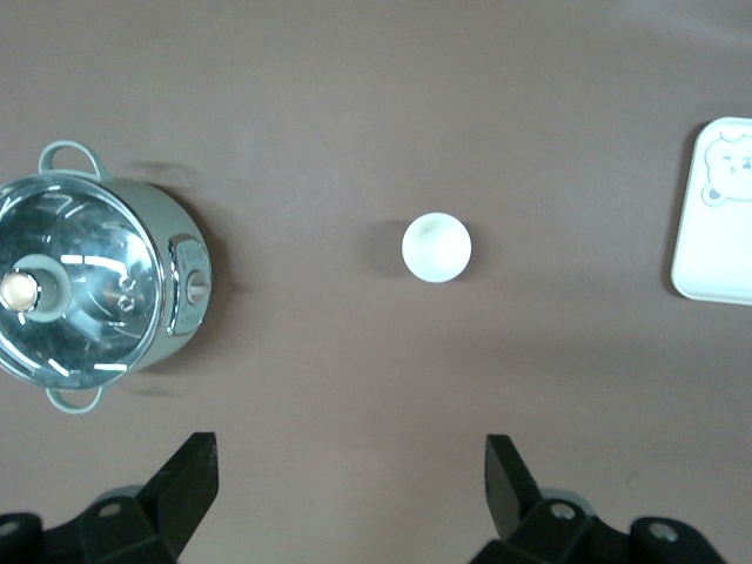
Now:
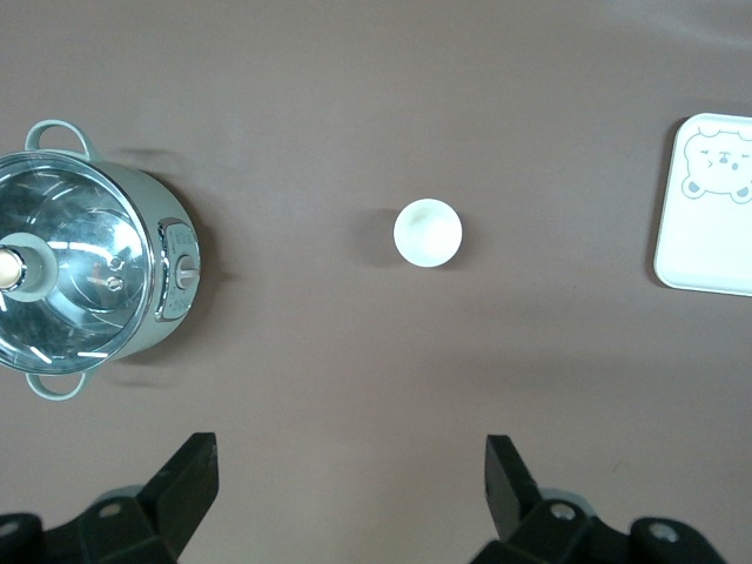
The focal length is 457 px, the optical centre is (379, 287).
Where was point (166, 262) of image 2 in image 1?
[176, 278]
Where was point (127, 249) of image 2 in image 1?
[139, 264]
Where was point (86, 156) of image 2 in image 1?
[96, 176]
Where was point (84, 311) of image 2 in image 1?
[101, 325]
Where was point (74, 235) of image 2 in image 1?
[89, 250]
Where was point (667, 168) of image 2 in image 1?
[686, 175]
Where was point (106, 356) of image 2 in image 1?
[122, 370]
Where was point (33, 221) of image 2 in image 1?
[48, 239]
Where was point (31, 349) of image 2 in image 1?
[50, 364]
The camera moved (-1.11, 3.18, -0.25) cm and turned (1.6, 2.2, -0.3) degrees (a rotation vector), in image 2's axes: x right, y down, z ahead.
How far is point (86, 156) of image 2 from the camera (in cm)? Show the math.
Same point in image 1: (96, 176)
Lens distortion: small
Without the rotation = (96, 176) rotated by (-1.6, -2.2, 0.3) degrees = (74, 185)
Disparity in y = 185 - 156 = 29 px
Pixels from centre = 185 - 287 = -102 px
Depth = (focal length × move down - pixels from centre × move ahead) / disparity = (457 × 3.18 - (-102) × (-0.25)) / 29 = (1453.26 - 25.5) / 29 = 1427.76 / 29 = 49.2 cm
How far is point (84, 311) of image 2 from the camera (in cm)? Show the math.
Same point in image 1: (101, 325)
Lens distortion: small
Without the rotation = (101, 325) rotated by (-1.6, -2.2, 0.3) degrees = (75, 337)
Disparity in y = 337 - 311 = 26 px
Pixels from centre = 337 - 287 = 50 px
Depth = (focal length × move down - pixels from centre × move ahead) / disparity = (457 × 3.18 - 50 × (-0.25)) / 26 = (1453.26 - (-12.5)) / 26 = 1465.76 / 26 = 56.4 cm
